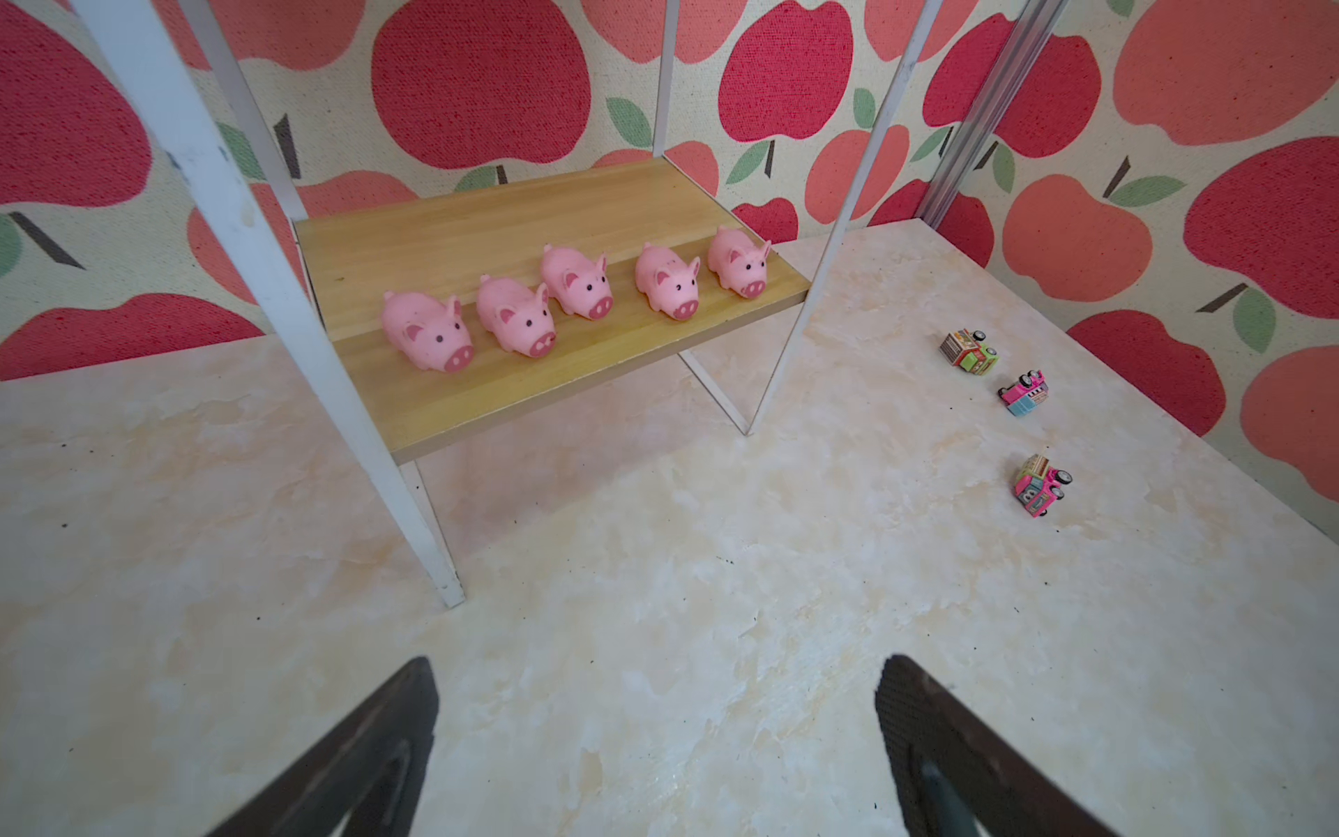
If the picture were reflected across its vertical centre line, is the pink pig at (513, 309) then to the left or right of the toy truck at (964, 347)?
right

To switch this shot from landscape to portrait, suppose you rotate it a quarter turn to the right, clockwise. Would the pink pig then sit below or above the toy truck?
above

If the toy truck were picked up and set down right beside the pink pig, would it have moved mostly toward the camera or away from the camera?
toward the camera

